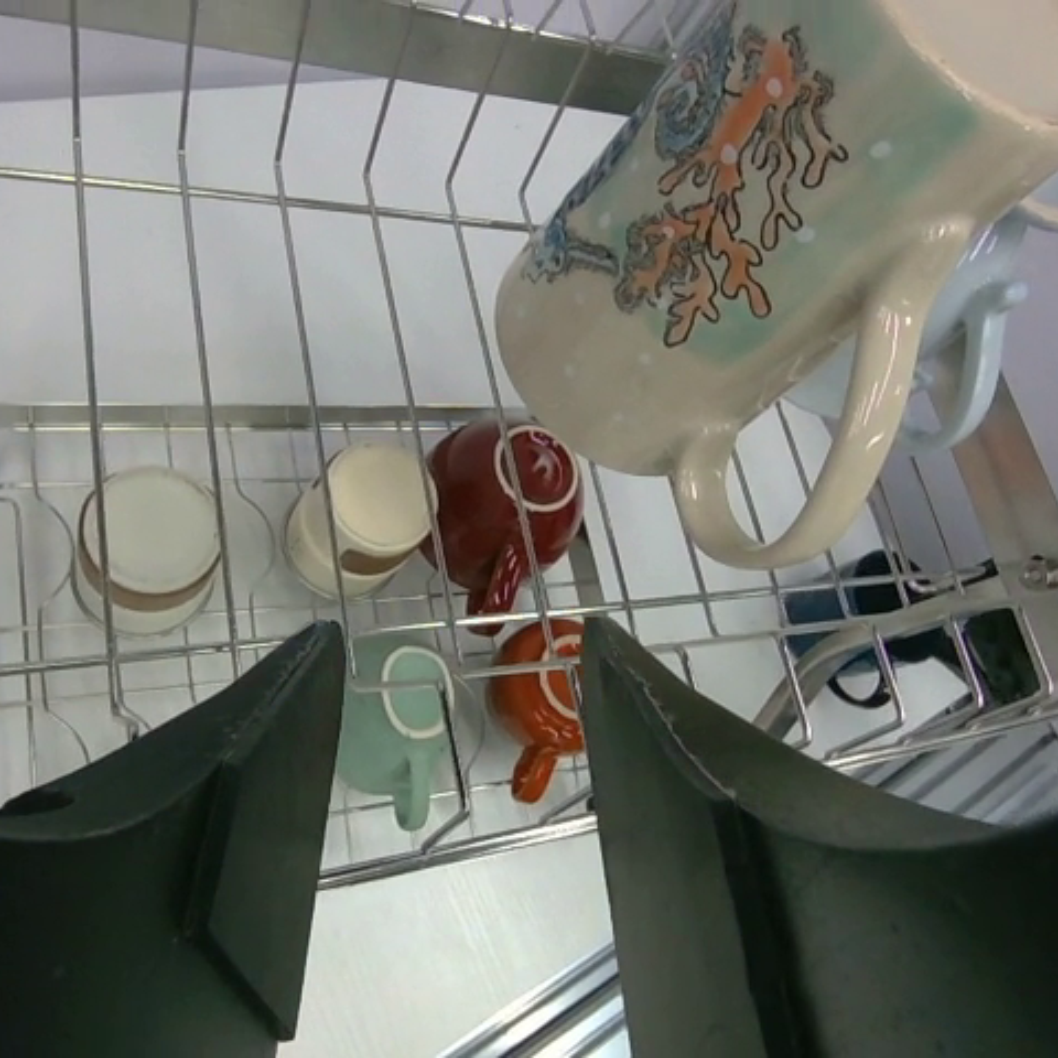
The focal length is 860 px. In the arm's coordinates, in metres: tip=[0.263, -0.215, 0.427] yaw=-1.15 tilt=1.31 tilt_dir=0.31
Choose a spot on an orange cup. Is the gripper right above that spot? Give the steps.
Orange cup: pixel (534, 704)
Where the gripper would land: (203, 832)
Gap right in the image ≈ 0.166 m
Gap up in the image ≈ 0.068 m
Image right, in the arm's axes = (cos(yaw), sin(yaw)) = (cos(-1.15), sin(-1.15)) = (0.408, -0.913)
Image up, in the arm's axes = (-sin(yaw), cos(yaw)) = (0.913, 0.408)
Move = gap right * image right + gap up * image up = 0.166 * (0.408, -0.913) + 0.068 * (0.913, 0.408) = (0.130, -0.124) m
Target = tip + move = (0.263, -0.215) + (0.130, -0.124) = (0.393, -0.339) m
Length of the move = sqrt(0.130^2 + (-0.124)^2) = 0.180 m
Lined up (within 0.02 m)? 0.180 >= 0.02, so no
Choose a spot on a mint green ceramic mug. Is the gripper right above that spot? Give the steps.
Mint green ceramic mug: pixel (382, 761)
Where the gripper would land: (203, 832)
Gap right in the image ≈ 0.082 m
Gap up in the image ≈ 0.033 m
Image right, in the arm's axes = (cos(yaw), sin(yaw)) = (cos(-1.15), sin(-1.15)) = (0.408, -0.913)
Image up, in the arm's axes = (-sin(yaw), cos(yaw)) = (0.913, 0.408)
Move = gap right * image right + gap up * image up = 0.082 * (0.408, -0.913) + 0.033 * (0.913, 0.408) = (0.064, -0.061) m
Target = tip + move = (0.263, -0.215) + (0.064, -0.061) = (0.327, -0.276) m
Length of the move = sqrt(0.064^2 + (-0.061)^2) = 0.088 m
Lined up (within 0.02 m)? 0.088 >= 0.02, so no
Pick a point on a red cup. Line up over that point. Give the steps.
Red cup: pixel (479, 512)
Where the gripper would land: (203, 832)
Gap right in the image ≈ 0.131 m
Gap up in the image ≈ 0.180 m
Image right, in the arm's axes = (cos(yaw), sin(yaw)) = (cos(-1.15), sin(-1.15)) = (0.408, -0.913)
Image up, in the arm's axes = (-sin(yaw), cos(yaw)) = (0.913, 0.408)
Move = gap right * image right + gap up * image up = 0.131 * (0.408, -0.913) + 0.180 * (0.913, 0.408) = (0.218, -0.046) m
Target = tip + move = (0.263, -0.215) + (0.218, -0.046) = (0.481, -0.261) m
Length of the move = sqrt(0.218^2 + (-0.046)^2) = 0.223 m
Already lined up (within 0.02 m)? 0.223 >= 0.02, so no
